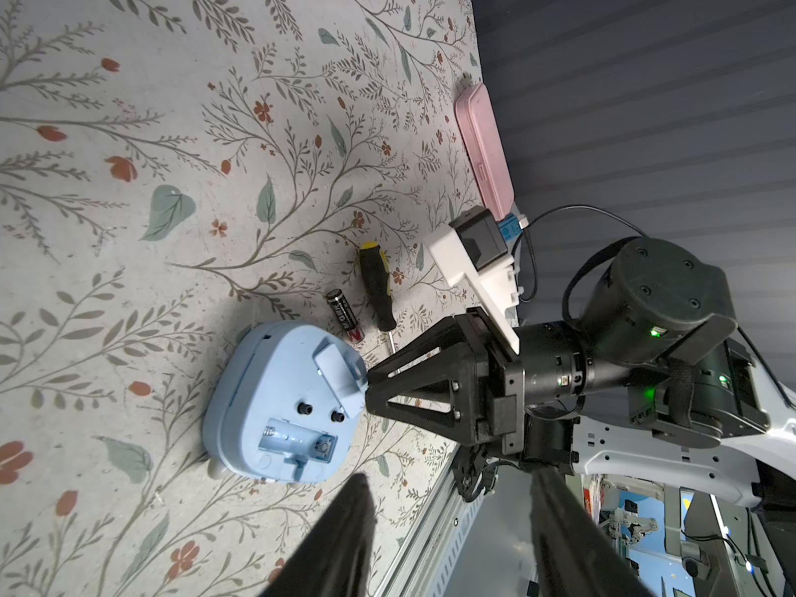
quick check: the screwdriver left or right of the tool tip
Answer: I'd say left.
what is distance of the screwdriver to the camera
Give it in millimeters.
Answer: About 305mm.
